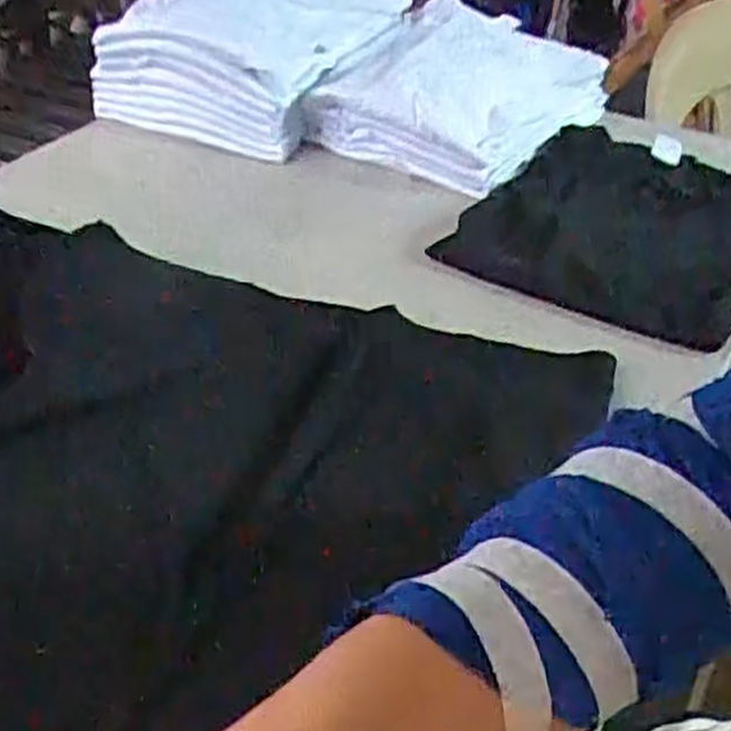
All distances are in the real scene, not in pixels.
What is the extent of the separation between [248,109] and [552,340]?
365 mm

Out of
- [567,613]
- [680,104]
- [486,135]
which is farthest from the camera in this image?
[680,104]

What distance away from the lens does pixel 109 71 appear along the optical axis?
856mm

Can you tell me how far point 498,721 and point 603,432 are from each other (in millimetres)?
119

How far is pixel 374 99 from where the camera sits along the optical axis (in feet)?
2.594

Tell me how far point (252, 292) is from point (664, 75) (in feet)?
2.139

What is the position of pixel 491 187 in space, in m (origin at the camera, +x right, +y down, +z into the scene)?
(0.107, -0.151, 0.780)

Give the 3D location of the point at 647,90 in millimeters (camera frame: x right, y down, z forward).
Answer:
(315, -307, 1031)

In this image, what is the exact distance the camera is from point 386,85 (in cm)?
79.2

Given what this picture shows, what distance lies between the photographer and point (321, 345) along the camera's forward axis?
58.8cm

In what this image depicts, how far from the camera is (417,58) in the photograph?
83.0 cm

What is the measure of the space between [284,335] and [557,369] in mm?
177

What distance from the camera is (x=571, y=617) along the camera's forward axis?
0.999ft

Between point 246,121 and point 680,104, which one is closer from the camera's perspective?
point 246,121

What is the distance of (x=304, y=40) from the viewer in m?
0.811

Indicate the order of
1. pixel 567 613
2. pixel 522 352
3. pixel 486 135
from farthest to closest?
pixel 486 135, pixel 522 352, pixel 567 613

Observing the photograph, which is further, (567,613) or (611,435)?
(611,435)

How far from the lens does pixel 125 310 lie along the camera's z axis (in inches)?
21.76

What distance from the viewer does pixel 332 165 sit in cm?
82.0

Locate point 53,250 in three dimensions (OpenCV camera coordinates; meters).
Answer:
(-0.200, -0.073, 0.585)

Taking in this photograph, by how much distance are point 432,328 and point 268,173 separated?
0.281m

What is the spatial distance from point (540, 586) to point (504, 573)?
0.013m

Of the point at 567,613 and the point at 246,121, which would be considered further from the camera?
the point at 246,121
